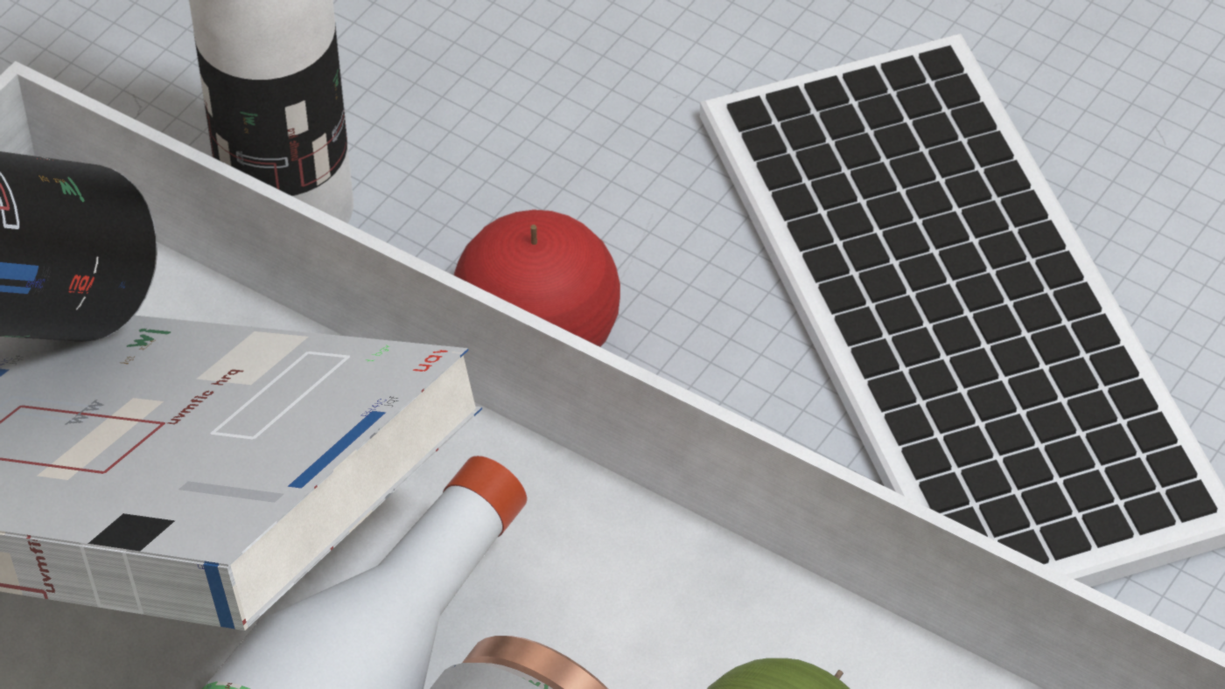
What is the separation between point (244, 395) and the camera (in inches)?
50.89

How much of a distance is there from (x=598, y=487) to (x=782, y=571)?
0.288 ft

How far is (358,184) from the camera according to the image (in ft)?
4.91

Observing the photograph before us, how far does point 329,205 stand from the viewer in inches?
57.35

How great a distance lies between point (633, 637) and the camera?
1.34 meters

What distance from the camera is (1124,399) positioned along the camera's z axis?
139.4 cm

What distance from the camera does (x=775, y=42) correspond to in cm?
155.0

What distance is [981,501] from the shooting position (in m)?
1.36

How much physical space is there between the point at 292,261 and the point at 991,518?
1.048 feet

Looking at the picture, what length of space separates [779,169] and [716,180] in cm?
3.4

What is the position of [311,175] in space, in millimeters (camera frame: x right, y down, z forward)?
(-132, -74, 1433)

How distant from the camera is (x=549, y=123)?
59.79 inches

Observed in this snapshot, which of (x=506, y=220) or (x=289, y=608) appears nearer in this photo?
(x=289, y=608)

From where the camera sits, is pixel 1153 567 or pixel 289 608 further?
pixel 1153 567

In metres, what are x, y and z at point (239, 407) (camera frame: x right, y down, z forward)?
(-0.146, 0.025, 1.284)

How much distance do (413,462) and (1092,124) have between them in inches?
16.30

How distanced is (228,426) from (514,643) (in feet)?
0.47

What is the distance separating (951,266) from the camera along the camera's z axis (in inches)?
56.73

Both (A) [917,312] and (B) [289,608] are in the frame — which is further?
(A) [917,312]

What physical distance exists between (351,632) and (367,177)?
309mm

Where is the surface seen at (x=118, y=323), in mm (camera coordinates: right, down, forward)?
(-203, -9, 1351)
